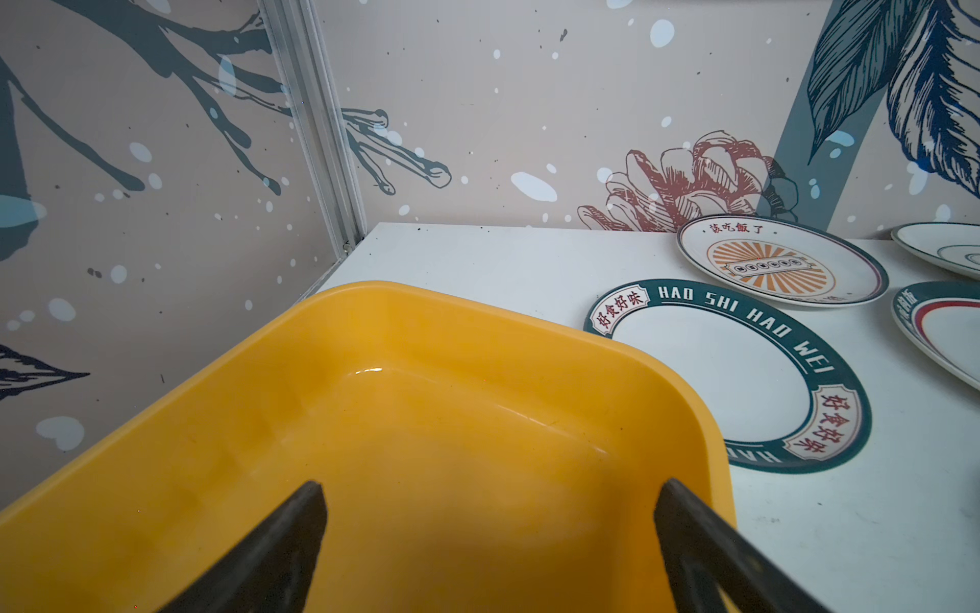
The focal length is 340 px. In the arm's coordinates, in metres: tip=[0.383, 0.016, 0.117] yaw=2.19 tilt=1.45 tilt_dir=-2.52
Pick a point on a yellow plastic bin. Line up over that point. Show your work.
Yellow plastic bin: pixel (491, 437)
Going straight down, the gripper lands: below the picture
Error right in the picture ≈ 0.002 m
Error up in the picture ≈ 0.085 m
Picture right, in the arm's axes = (cos(yaw), sin(yaw)) = (cos(2.19), sin(2.19)) = (-0.580, 0.814)
Picture up, in the arm's axes = (-sin(yaw), cos(yaw)) = (-0.814, -0.580)
Move = error right × picture right + error up × picture up = 0.002 × (-0.580, 0.814) + 0.085 × (-0.814, -0.580) = (-0.070, -0.048) m
Target = tip + move = (0.383, 0.016) + (-0.070, -0.048) = (0.313, -0.032) m
Distance to move = √((-0.070)² + (-0.048)²) = 0.085 m
Lined up already (within 0.02 m)? 0.085 ≥ 0.02, so no
